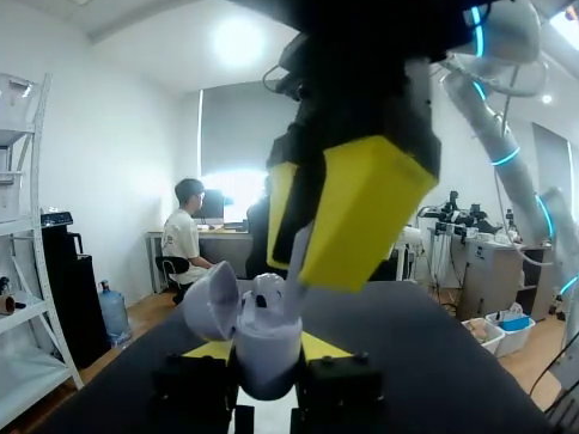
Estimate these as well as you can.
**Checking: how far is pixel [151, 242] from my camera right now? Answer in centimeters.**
About 235.6 centimeters.

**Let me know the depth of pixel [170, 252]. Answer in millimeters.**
Roughly 1665 millimeters from the viewpoint.

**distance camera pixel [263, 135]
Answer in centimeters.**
Its depth is about 285.6 centimeters.

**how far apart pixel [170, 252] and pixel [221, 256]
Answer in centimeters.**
Just about 71.8 centimeters.

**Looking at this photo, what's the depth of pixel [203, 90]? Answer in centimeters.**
286.4 centimeters from the camera.

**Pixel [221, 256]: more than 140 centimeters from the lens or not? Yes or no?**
Yes

